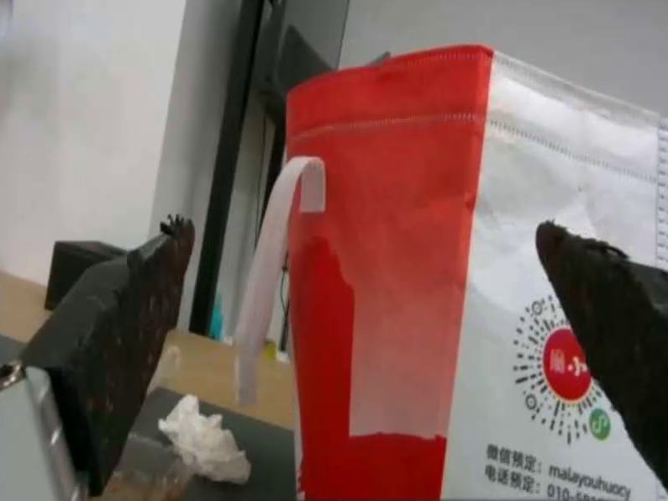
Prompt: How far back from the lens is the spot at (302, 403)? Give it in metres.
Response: 0.241 m.

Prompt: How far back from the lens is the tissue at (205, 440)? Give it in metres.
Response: 0.442 m.

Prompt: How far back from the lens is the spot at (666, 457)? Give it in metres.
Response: 0.080 m.

